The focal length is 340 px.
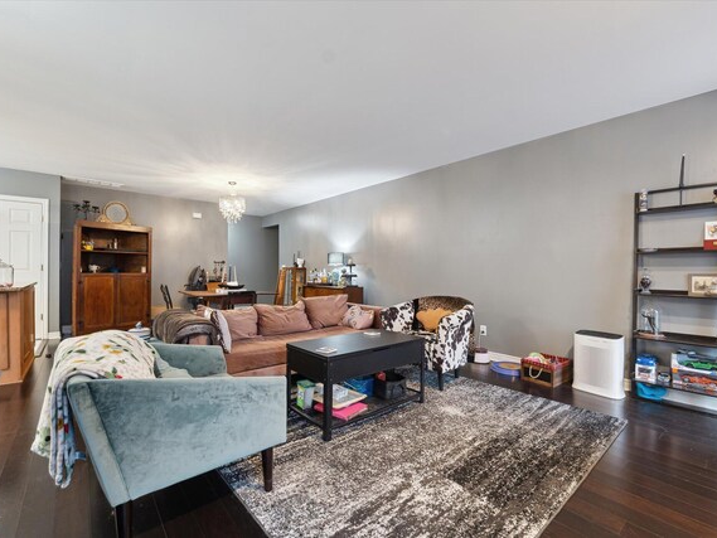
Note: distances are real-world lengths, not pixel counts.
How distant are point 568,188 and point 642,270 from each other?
110cm

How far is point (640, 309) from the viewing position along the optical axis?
339cm

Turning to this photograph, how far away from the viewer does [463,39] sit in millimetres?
2269

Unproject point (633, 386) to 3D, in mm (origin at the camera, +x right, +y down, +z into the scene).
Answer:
(2624, 1120, 3374)

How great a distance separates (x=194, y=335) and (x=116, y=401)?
4.98 ft

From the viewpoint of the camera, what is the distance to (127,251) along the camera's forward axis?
6.07m

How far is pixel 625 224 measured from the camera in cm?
351

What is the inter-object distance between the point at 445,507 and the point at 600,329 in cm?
287

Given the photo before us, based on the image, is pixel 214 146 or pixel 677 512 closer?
pixel 677 512

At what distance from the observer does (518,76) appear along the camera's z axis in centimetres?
272

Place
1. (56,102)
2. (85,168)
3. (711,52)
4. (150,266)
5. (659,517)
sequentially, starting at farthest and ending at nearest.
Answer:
(150,266)
(85,168)
(56,102)
(711,52)
(659,517)

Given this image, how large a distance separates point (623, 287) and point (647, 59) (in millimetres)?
2025

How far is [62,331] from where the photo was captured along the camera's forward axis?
224 inches

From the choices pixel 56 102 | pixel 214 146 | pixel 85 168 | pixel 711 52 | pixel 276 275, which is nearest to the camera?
pixel 711 52

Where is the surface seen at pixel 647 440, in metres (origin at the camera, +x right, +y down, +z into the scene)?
(2.05, 1.22, 2.51)

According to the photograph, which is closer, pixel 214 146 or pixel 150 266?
pixel 214 146

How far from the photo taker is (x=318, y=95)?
295cm

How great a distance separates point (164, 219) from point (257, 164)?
3430mm

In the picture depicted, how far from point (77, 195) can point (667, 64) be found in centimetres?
812

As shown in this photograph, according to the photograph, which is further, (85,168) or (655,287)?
(85,168)

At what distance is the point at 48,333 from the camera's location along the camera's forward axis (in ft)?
17.4

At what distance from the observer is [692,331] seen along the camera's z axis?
3180 millimetres

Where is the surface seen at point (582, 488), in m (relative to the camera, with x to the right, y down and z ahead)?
(1.23, 1.20, 1.93)
